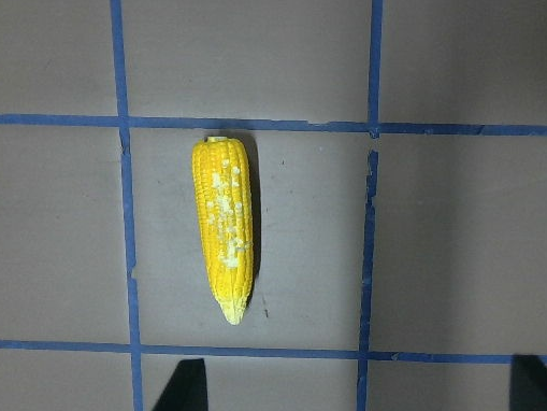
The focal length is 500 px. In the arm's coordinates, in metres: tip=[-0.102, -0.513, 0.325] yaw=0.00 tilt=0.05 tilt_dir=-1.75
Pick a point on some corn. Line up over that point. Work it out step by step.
Corn: at (220, 161)
Spot straight below the gripper: (333, 194)
Offset right in the image ≈ -0.099 m
Offset up in the image ≈ 0.039 m
Image right, in the arm's axes = (cos(yaw), sin(yaw)) = (cos(0.00), sin(0.00)) = (1.000, 0.000)
Image up, in the arm's axes = (-sin(yaw), cos(yaw)) = (0.000, 1.000)
Move = offset right * image right + offset up * image up = -0.099 * (1.000, 0.000) + 0.039 * (0.000, 1.000) = (-0.099, 0.039) m
Goal = tip + move = (-0.102, -0.513) + (-0.099, 0.039) = (-0.201, -0.474) m
Length of the move = sqrt((-0.099)^2 + 0.039^2) = 0.106 m
Lined up already (within 0.02 m)? 0.106 >= 0.02, so no
